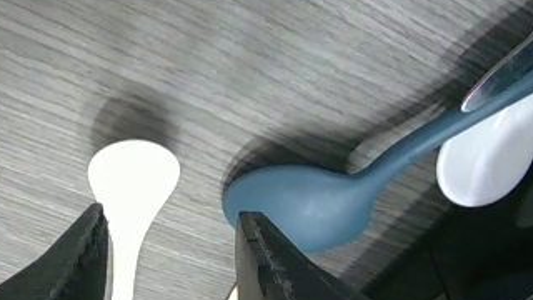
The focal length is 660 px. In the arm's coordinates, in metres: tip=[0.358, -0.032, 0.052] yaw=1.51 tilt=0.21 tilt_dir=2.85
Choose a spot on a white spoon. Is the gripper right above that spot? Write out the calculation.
White spoon: pixel (132, 174)
Going straight down, the gripper lands at: (170, 116)
Gap right in the picture ≈ -0.011 m
Gap up in the picture ≈ -0.008 m
Picture right, in the arm's axes = (cos(yaw), sin(yaw)) = (cos(1.51), sin(1.51)) = (0.061, 0.998)
Picture up, in the arm's axes = (-sin(yaw), cos(yaw)) = (-0.998, 0.061)
Move = gap right · picture right + gap up · picture up = -0.011 · (0.061, 0.998) + (-0.008) · (-0.998, 0.061) = (0.007, -0.011) m
Target = tip + move = (0.358, -0.032) + (0.007, -0.011) = (0.365, -0.043) m
Length of the move = √(0.007² + (-0.011)²) = 0.013 m
Lined up (within 0.02 m)? 0.013 < 0.02, so yes
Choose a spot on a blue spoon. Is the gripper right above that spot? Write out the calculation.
Blue spoon: pixel (320, 207)
Going straight down, the gripper lands at: (170, 116)
Gap right in the picture ≈ 0.041 m
Gap up in the picture ≈ -0.022 m
Picture right, in the arm's axes = (cos(yaw), sin(yaw)) = (cos(1.51), sin(1.51)) = (0.061, 0.998)
Picture up, in the arm's axes = (-sin(yaw), cos(yaw)) = (-0.998, 0.061)
Move = gap right · picture right + gap up · picture up = 0.041 · (0.061, 0.998) + (-0.022) · (-0.998, 0.061) = (0.024, 0.040) m
Target = tip + move = (0.358, -0.032) + (0.024, 0.040) = (0.382, 0.008) m
Length of the move = √(0.024² + 0.040²) = 0.047 m
Lined up (within 0.02 m)? 0.047 ≥ 0.02, so no
